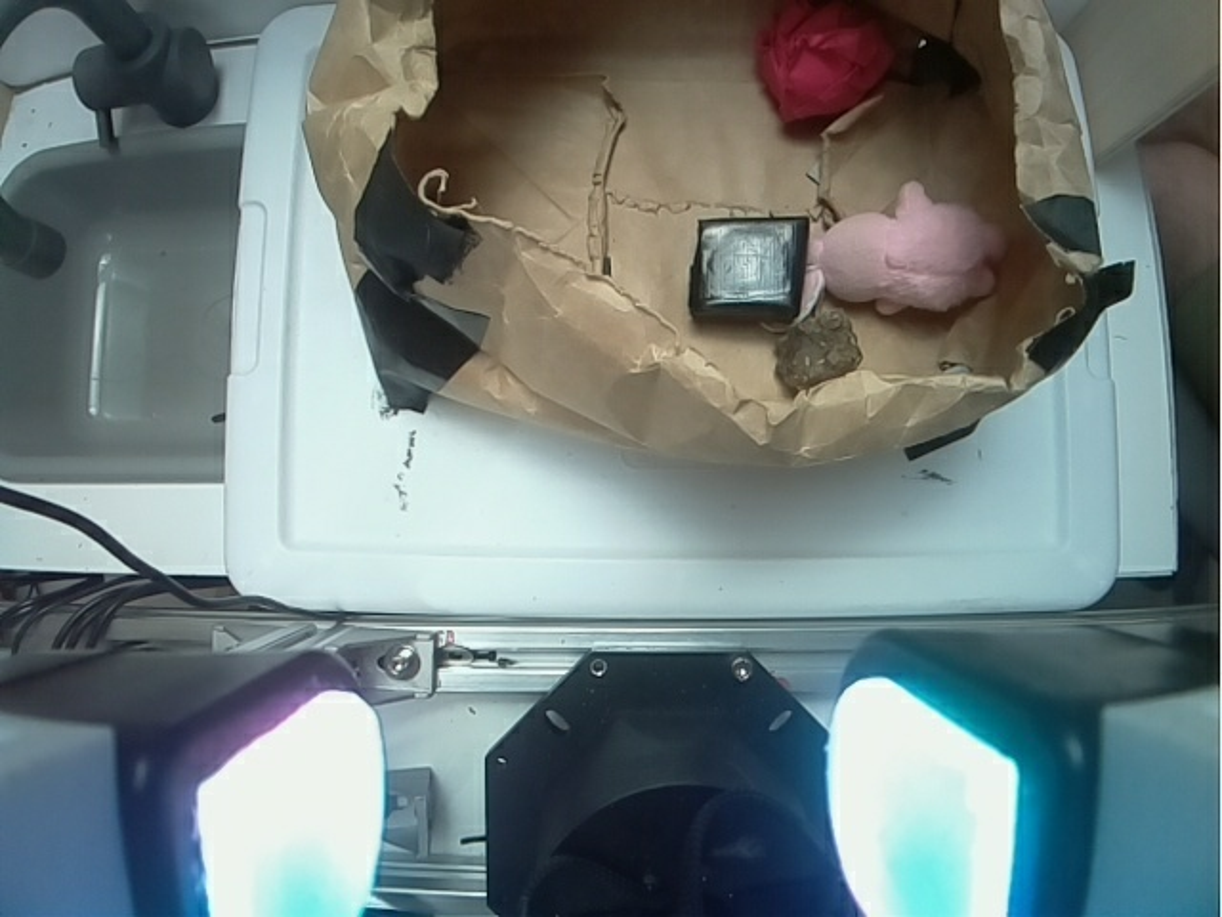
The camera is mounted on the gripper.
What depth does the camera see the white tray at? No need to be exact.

Approx. 12 in

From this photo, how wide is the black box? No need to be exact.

Approx. 2 in

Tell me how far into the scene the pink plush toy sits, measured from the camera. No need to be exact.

Approx. 10 in

